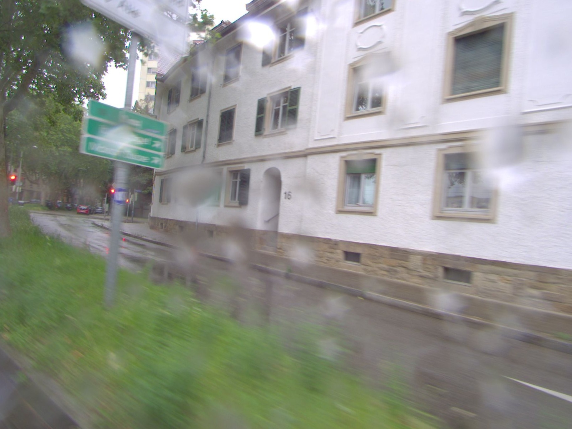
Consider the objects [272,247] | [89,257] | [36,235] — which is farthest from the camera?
[272,247]

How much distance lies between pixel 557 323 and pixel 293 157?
9367mm

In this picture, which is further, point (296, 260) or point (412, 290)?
point (296, 260)

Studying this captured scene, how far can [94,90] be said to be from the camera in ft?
12.9

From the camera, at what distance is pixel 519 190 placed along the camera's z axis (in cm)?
818

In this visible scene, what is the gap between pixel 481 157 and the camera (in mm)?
8920

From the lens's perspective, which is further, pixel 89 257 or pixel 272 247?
pixel 272 247

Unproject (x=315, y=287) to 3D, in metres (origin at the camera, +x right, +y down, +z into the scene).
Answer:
(0.68, 1.63, 8.10)

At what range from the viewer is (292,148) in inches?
537

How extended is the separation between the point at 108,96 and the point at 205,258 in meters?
7.98

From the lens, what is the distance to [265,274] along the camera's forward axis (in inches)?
375

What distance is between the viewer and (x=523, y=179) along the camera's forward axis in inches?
321

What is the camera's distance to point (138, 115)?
433 cm

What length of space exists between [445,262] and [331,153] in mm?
5000

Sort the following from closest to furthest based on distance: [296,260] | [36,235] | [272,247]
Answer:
1. [36,235]
2. [296,260]
3. [272,247]

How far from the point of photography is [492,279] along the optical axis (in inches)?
327

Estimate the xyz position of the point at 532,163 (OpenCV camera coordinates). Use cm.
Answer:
(548, -109, 806)

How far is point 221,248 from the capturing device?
46.2 ft

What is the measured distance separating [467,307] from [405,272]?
115 inches

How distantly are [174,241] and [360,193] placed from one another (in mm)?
8969

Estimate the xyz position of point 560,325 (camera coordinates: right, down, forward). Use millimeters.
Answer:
(4706, 1835, 6156)

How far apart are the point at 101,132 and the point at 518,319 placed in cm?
711

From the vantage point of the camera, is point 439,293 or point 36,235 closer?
point 439,293
